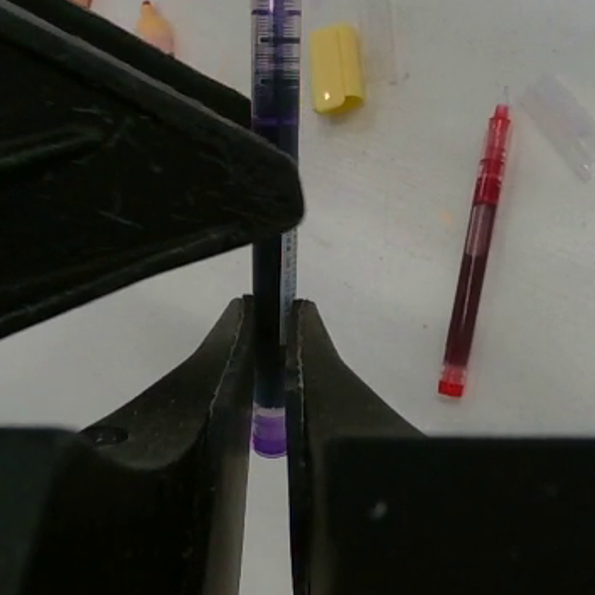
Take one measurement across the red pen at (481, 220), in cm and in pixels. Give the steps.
Physical span ≈ 11.6 cm
Edge pixels: (449, 395), (503, 104)
Span in pixels = √((503 - 449)² + (395 - 104)²) = 296 px
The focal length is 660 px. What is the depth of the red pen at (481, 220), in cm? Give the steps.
Distance = focal length · physical span / span in pixels = 660 · 11.6 / 296 = 25.9 cm
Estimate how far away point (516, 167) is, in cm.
26.0
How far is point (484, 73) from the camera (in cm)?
27.4
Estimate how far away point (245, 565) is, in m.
0.284
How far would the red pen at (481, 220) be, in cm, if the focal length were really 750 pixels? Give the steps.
Distance = focal length · physical span / span in pixels = 750 · 11.6 / 296 = 29.4 cm
